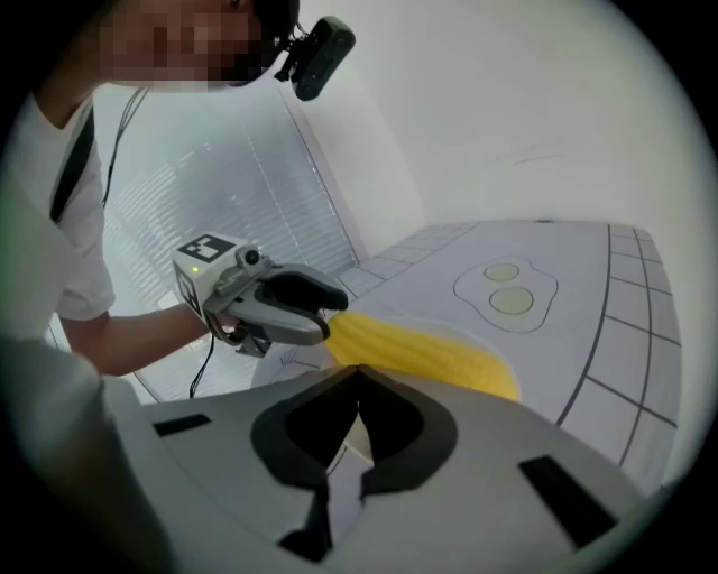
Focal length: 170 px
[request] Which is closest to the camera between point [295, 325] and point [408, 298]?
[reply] point [295, 325]
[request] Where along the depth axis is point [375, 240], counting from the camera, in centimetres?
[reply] approximately 52.9 centimetres
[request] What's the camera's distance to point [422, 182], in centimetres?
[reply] approximately 48.2 centimetres
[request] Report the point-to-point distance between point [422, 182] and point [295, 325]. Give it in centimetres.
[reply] approximately 57.2 centimetres
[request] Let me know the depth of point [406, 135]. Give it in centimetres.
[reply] approximately 41.3 centimetres
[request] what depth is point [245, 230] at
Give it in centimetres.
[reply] approximately 42.5 centimetres
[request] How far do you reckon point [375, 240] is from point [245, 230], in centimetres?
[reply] approximately 39.6 centimetres
